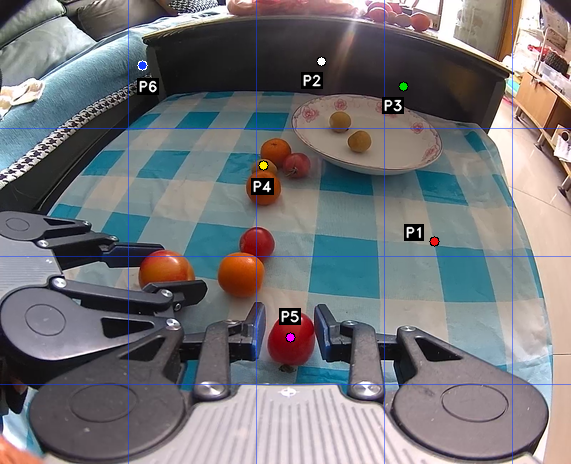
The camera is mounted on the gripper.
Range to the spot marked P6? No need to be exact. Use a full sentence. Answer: The camera depth at the spot marked P6 is 38 cm.
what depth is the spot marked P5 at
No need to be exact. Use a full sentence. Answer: In this image, the depth of the spot marked P5 is roughly 13 cm.
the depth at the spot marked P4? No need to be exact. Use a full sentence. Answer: The spot marked P4 has a depth from the camera of 25 cm.
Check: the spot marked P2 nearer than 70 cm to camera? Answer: Yep
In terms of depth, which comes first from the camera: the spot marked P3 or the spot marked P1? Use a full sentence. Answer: Looking at the spot marked P3 and the spot marked P1, the camera sits closer to the spot marked P1.
